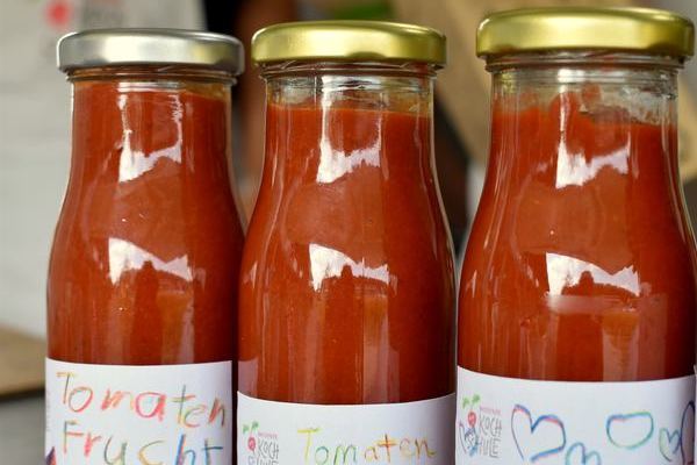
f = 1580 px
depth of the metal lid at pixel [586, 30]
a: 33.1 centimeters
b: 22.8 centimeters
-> a
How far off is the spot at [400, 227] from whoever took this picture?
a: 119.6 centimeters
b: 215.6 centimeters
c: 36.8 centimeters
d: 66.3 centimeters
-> c
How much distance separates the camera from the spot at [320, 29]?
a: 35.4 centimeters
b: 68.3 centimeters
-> a
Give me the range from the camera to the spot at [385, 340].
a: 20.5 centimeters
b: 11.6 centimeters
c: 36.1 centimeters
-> c
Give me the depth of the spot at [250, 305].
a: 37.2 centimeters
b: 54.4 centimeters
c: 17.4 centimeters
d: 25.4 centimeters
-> a
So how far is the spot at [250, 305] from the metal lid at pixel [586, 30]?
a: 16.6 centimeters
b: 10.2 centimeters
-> b
